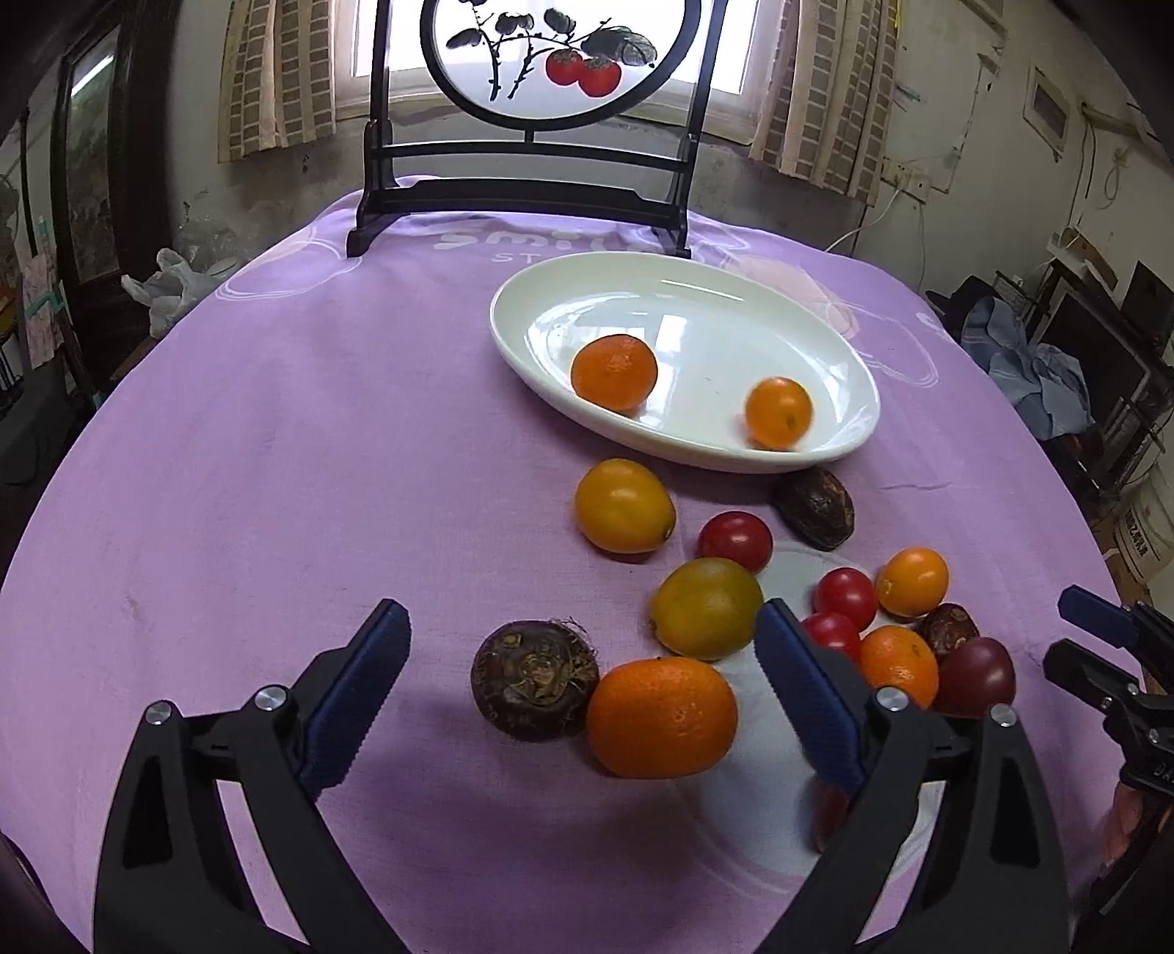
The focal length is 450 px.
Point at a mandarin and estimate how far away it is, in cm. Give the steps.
Location: (615, 370)
Edge pixels: (577, 352), (652, 389)
Apparent span = √((652 − 577)² + (389 − 352)²) = 84 px
Physical span ≈ 4.2 cm
Distance from the camera = focal length × physical span ÷ apparent span = 450 × 4.2 ÷ 84 = 22.5 cm
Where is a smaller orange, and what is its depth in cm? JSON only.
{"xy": [778, 411], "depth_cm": 21.4}
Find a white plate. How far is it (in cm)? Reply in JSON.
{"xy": [683, 266], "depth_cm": 34.8}
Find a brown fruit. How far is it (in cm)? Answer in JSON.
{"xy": [534, 679], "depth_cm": 12.7}
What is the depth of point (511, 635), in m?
0.141
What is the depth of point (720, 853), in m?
0.108
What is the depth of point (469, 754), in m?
0.126
